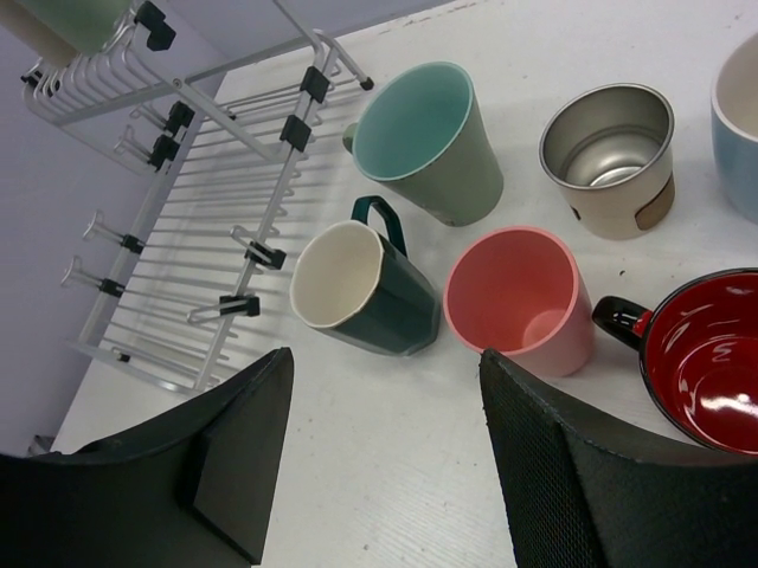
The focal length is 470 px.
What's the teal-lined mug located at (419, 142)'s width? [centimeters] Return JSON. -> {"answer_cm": 9.9}
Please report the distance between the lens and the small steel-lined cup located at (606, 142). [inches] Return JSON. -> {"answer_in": 13.3}
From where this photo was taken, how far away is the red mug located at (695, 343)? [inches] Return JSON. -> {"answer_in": 9.7}
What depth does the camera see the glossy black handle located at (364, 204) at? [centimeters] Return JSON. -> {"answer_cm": 36.2}
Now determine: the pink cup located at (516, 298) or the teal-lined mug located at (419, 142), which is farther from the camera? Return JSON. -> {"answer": "teal-lined mug"}
